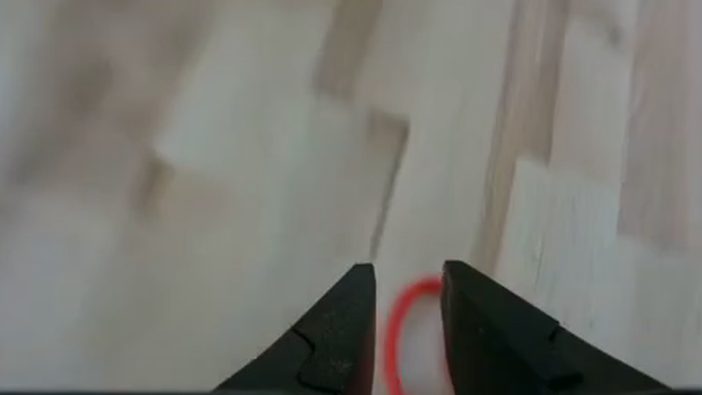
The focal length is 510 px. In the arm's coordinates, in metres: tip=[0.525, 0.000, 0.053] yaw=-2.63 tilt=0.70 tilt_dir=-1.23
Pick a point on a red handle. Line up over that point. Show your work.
Red handle: at (400, 364)
Going straight down, the gripper lands at: (364, 318)
Error right in the image ≈ 0.012 m
Error up in the image ≈ -0.015 m
Image right, in the arm's axes = (cos(yaw), sin(yaw)) = (cos(-2.63), sin(-2.63)) = (-0.872, -0.490)
Image up, in the arm's axes = (-sin(yaw), cos(yaw)) = (0.490, -0.872)
Move = error right × image right + error up × image up = 0.012 × (-0.872, -0.490) + (-0.015) × (0.490, -0.872) = (-0.018, 0.007) m
Goal = tip + move = (0.525, 0.000) + (-0.018, 0.007) = (0.507, 0.007) m
Length of the move = √((-0.018)² + 0.007²) = 0.019 m
Lined up before moving (within 0.02 m)? 0.019 < 0.02, so yes
